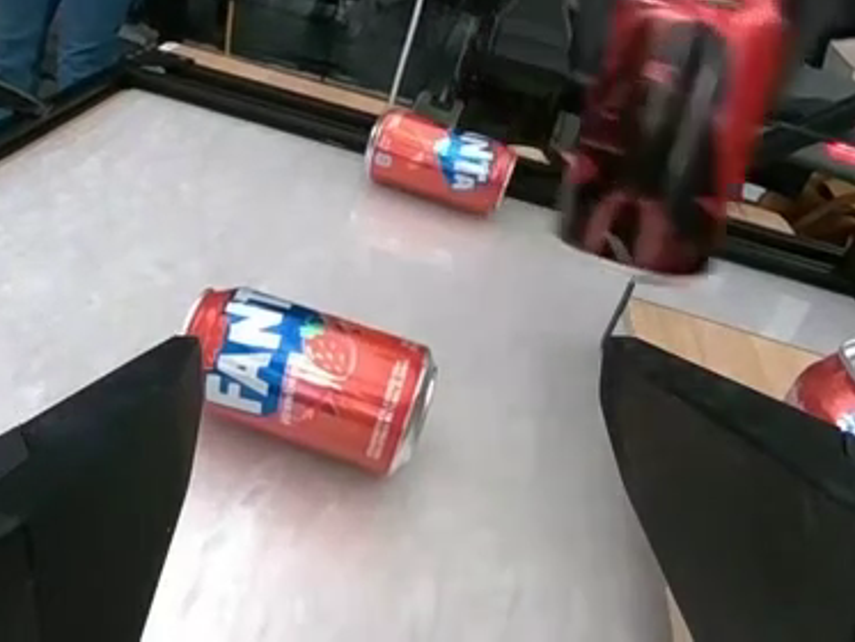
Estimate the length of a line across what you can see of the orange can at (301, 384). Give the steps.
Physical size: about 6.4 cm
Edges: (282, 437), (327, 312)
Size in pixels = sqrt((327 - 282)^2 + (437 - 312)^2) = 133 px
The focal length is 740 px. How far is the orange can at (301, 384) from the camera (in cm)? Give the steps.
Depth = focal length * physical size / size in pixels = 740 * 6.4 / 133 = 35.6 cm
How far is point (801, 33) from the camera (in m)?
0.277
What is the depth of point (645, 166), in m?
0.281
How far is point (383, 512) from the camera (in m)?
0.357
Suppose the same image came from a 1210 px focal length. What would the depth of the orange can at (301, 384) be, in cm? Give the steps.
Depth = focal length * physical size / size in pixels = 1210 * 6.4 / 133 = 58.2 cm
